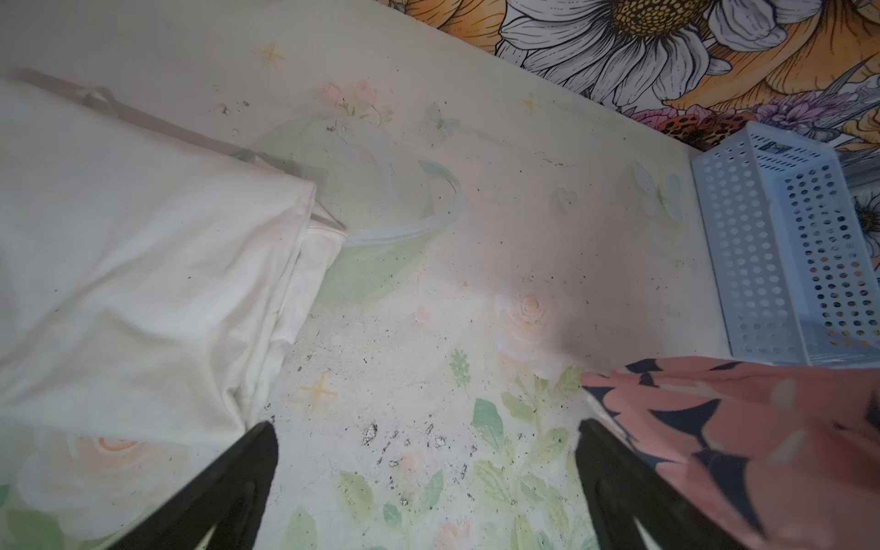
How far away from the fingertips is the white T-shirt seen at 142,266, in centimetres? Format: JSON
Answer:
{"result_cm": 26.8}
